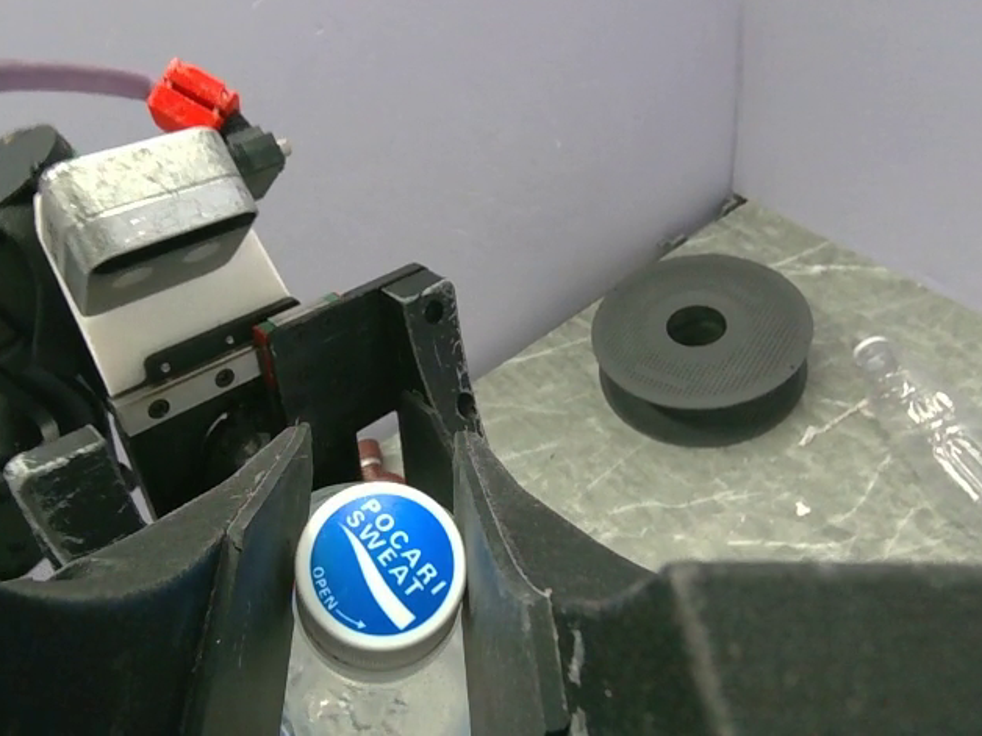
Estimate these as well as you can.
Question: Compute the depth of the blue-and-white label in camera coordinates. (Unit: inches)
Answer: Approximately 4.6 inches.

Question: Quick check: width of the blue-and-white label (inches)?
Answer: I'd estimate 1.0 inches.

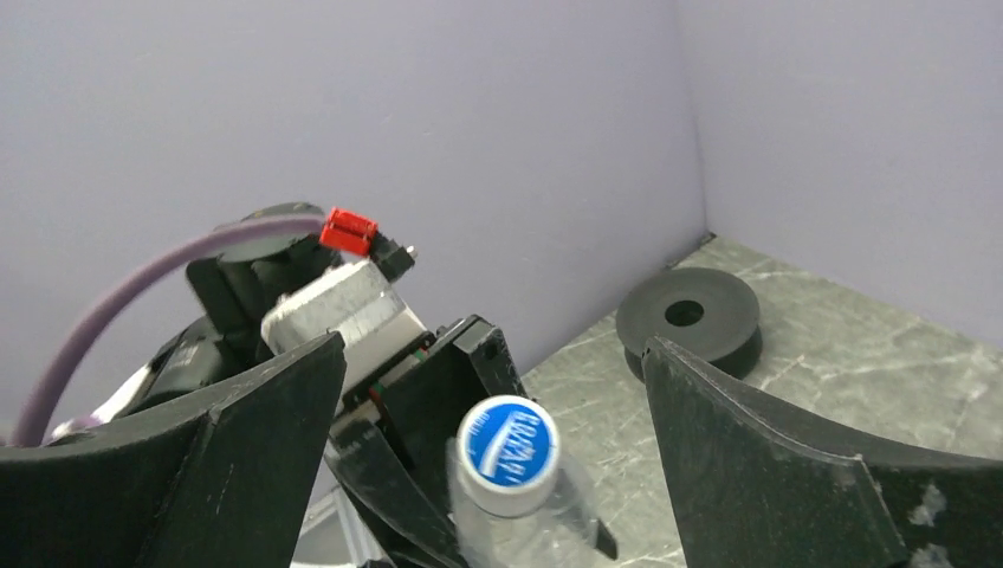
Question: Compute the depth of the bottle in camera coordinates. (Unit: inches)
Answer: Approximately 6.0 inches.

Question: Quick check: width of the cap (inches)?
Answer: I'd estimate 1.2 inches.

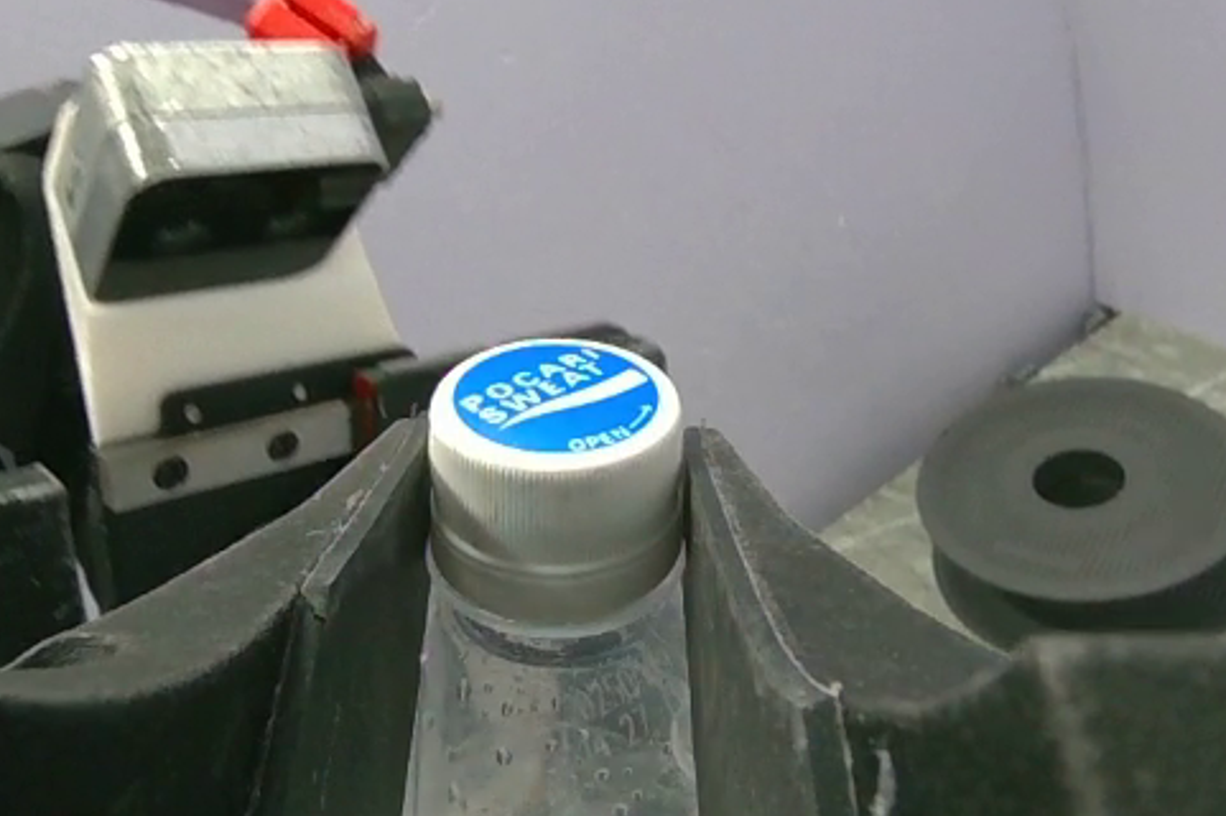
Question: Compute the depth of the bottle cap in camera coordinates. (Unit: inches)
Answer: Approximately 4.9 inches.

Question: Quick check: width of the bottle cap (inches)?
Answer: I'd estimate 1.1 inches.

